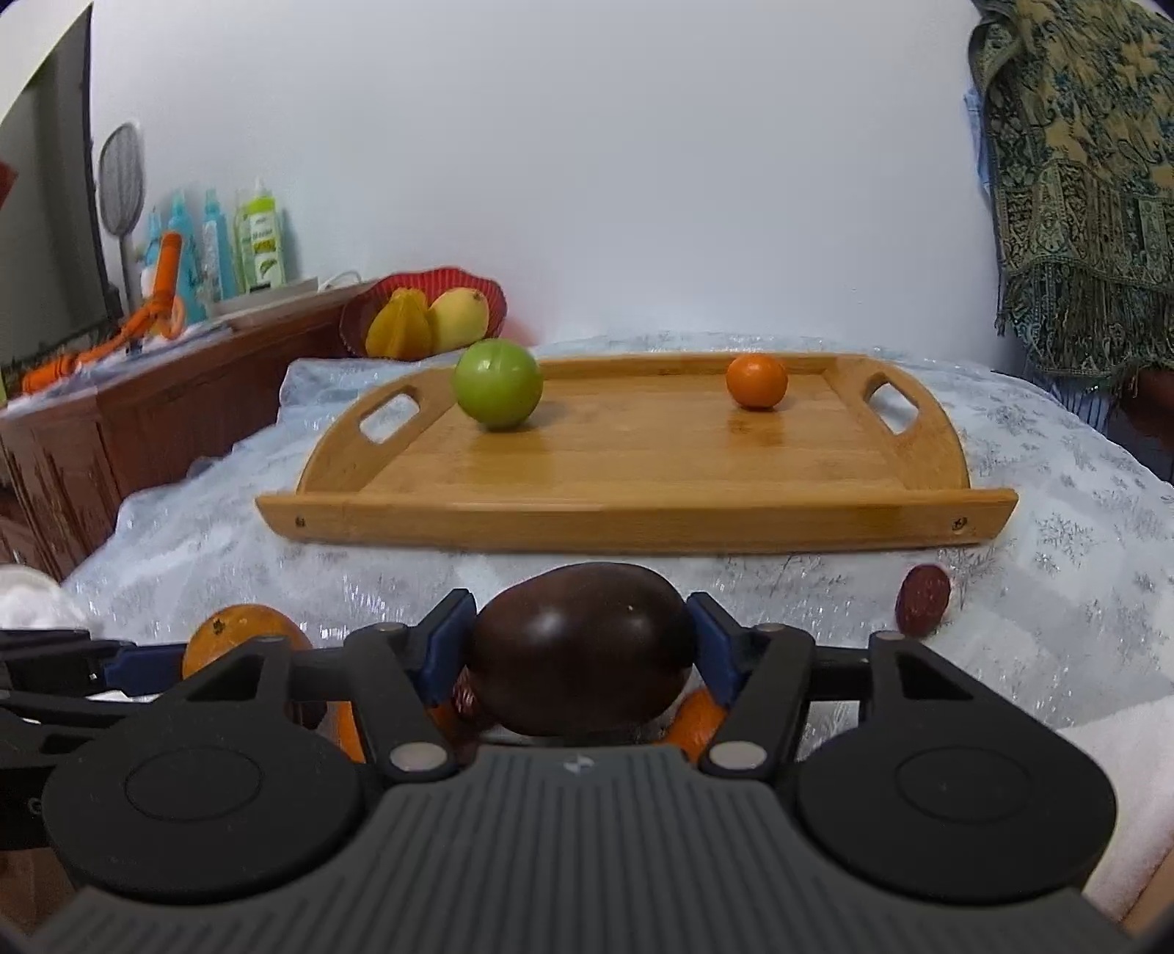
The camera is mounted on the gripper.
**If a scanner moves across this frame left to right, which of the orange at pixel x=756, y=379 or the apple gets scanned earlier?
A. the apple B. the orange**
A. the apple

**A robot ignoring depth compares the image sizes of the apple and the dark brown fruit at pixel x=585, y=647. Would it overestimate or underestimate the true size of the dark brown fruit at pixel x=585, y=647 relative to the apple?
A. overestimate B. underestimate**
A. overestimate

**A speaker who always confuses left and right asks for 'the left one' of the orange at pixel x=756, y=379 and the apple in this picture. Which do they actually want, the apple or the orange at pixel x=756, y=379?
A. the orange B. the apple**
A. the orange

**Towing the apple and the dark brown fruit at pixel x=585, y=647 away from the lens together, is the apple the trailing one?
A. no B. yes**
A. no

